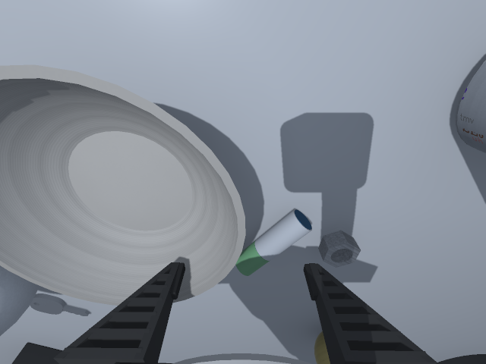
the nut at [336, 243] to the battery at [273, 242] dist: 38 millimetres.
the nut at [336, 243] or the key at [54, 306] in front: The nut.
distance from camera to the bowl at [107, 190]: 106 millimetres.
